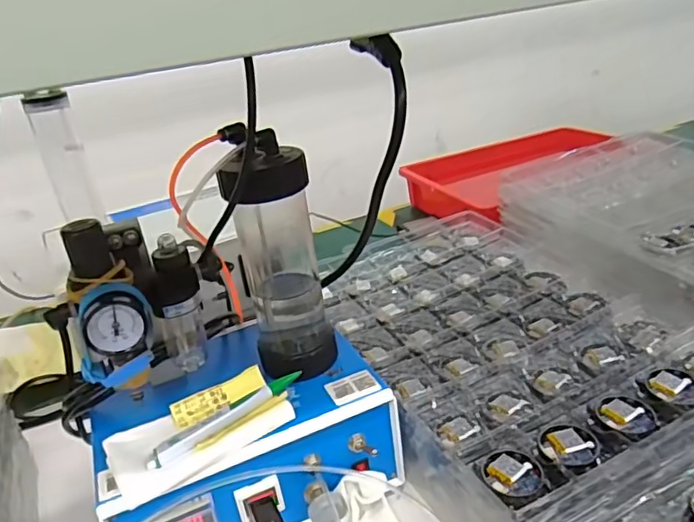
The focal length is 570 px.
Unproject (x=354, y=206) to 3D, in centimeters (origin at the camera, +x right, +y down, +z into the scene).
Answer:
(3.2, -21.8, 230.0)

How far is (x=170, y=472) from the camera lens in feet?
1.30

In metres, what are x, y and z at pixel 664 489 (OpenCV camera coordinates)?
(0.235, 0.169, 0.422)

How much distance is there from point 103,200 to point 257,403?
16.70 inches

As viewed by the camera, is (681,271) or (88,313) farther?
(681,271)

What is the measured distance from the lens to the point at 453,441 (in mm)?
475

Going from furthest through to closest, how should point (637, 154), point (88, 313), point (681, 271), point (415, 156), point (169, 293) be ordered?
point (415, 156) > point (637, 154) > point (681, 271) > point (169, 293) > point (88, 313)

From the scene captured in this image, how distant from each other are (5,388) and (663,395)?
71.3 centimetres

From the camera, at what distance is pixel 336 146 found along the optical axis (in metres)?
2.18

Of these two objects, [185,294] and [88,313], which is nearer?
[88,313]

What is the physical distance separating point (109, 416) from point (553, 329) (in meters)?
0.43

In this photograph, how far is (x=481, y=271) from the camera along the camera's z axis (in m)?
0.73

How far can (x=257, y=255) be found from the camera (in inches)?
18.62

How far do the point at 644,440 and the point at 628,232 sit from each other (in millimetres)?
333

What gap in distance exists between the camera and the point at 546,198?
2.623ft

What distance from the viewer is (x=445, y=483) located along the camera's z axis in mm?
465

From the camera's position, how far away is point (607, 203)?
768mm

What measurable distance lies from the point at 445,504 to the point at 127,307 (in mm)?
291

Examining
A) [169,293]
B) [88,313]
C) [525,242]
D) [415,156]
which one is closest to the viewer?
[88,313]

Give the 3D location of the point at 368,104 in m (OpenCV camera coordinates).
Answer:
(0.078, -0.558, 2.029)

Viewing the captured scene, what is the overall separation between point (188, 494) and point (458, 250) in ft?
1.57

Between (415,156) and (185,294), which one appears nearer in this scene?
(185,294)

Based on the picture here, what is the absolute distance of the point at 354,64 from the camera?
6.391 feet
